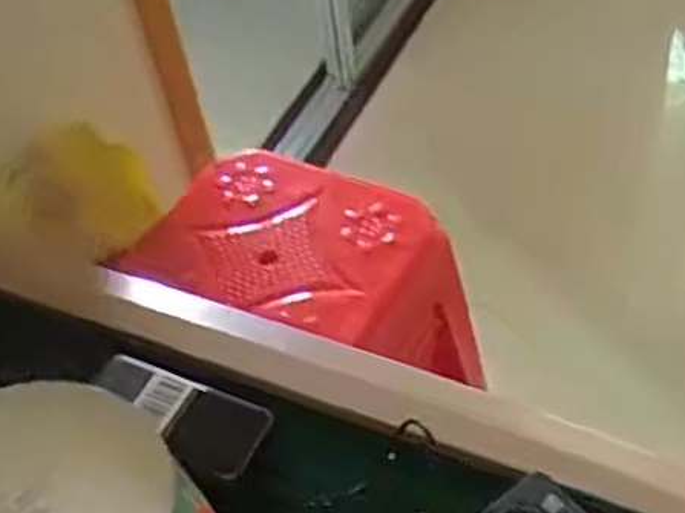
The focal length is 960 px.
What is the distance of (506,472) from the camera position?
24.28 inches

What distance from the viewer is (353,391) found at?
67.3cm

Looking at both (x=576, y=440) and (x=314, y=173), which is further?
(x=314, y=173)

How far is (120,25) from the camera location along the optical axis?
1.345 m

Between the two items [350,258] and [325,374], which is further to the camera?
[350,258]

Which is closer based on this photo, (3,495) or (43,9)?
(3,495)

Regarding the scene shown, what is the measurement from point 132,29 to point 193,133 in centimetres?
18.6

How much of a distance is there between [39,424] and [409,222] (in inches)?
26.24

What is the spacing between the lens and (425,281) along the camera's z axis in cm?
108.4

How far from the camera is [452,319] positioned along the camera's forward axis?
43.94 inches

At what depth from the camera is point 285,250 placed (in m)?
1.015

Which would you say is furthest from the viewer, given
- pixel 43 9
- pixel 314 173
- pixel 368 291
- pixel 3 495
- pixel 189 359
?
pixel 43 9

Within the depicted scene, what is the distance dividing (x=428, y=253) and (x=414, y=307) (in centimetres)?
7.1

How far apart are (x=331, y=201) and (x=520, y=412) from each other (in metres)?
0.442

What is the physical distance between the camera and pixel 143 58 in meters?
1.385

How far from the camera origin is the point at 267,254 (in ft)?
3.356

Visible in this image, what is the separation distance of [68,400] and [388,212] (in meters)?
0.651

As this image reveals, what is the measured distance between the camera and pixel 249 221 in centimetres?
106.4

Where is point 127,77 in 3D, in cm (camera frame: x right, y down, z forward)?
(-30.6, -25.6, 139.6)

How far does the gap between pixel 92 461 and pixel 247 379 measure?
0.311 meters

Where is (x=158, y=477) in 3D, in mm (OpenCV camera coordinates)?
(-71, 86, 378)

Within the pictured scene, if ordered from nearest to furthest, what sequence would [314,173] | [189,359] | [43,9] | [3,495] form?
[3,495]
[189,359]
[314,173]
[43,9]

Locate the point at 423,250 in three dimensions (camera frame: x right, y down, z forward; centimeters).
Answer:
(9.0, -0.7, 105.5)
